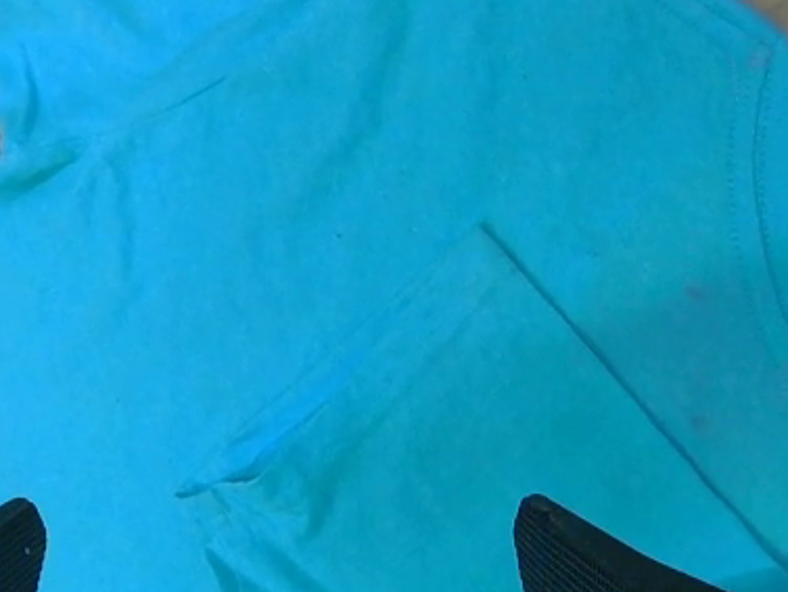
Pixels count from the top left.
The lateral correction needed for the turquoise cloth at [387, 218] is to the right.
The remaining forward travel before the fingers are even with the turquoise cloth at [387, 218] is 14.6cm.
